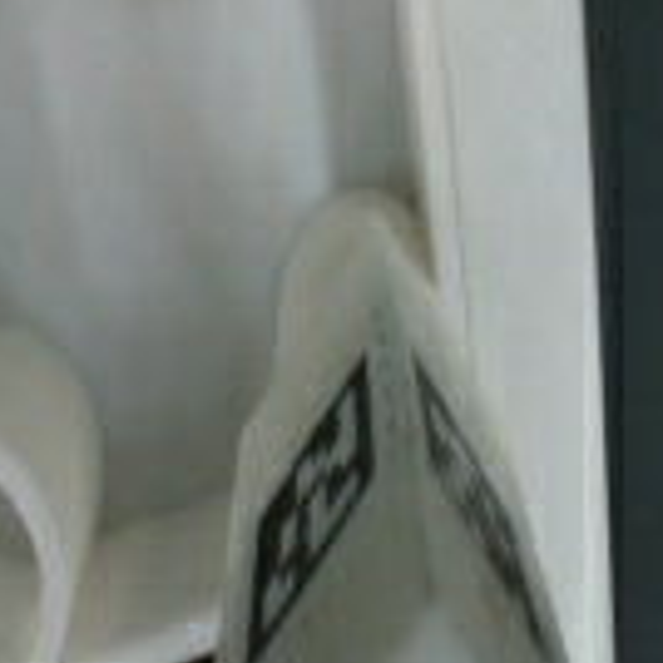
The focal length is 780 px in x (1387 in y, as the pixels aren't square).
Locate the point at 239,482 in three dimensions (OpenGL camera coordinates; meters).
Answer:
(-0.014, -0.013, -0.119)

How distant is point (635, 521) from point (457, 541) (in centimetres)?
10.3

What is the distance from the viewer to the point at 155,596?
0.478ft

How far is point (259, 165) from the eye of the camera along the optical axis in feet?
0.48

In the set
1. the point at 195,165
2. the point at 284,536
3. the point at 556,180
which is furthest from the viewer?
the point at 195,165

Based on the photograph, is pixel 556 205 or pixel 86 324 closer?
pixel 556 205

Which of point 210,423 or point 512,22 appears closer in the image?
point 512,22

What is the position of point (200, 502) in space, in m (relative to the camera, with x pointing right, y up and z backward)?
(-0.027, -0.019, -0.159)

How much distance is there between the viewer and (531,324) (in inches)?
4.87

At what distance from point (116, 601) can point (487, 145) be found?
82 millimetres

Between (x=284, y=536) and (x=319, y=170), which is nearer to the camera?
(x=284, y=536)

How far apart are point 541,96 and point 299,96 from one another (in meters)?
0.05

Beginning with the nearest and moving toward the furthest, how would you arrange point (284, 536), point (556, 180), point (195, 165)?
1. point (284, 536)
2. point (556, 180)
3. point (195, 165)

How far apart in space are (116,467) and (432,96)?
0.257ft

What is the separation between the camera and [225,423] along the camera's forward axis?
15.6 cm

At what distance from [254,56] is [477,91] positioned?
0.146 feet

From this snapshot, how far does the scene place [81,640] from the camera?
141 mm

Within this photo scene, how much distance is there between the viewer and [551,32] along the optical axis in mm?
114

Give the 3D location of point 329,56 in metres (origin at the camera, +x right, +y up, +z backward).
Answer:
(0.000, 0.028, -0.142)

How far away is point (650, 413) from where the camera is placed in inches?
6.32

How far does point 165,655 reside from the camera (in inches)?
5.51

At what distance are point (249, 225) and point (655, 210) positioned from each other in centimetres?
7.9

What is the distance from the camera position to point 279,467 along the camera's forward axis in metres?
0.11
